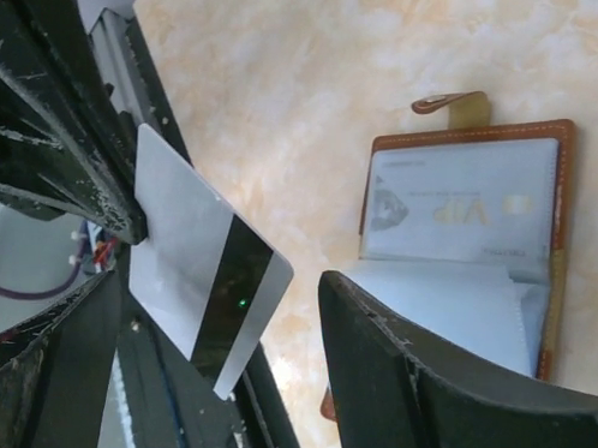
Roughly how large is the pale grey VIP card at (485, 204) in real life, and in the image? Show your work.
Actual span ≈ 9.1 cm
Opposite edges: (369, 192), (553, 211)
Apparent span = √((553 − 369)² + (211 − 192)²) = 185 px
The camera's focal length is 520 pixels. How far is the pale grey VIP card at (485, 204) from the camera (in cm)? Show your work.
Depth = focal length × actual span / apparent span = 520 × 9.1 / 185 = 25.6 cm
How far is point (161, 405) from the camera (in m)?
0.393
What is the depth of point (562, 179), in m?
0.220
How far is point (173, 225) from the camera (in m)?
0.142
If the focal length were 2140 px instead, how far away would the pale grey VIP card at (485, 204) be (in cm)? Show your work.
Depth = focal length × actual span / apparent span = 2140 × 9.1 / 185 = 105.3 cm
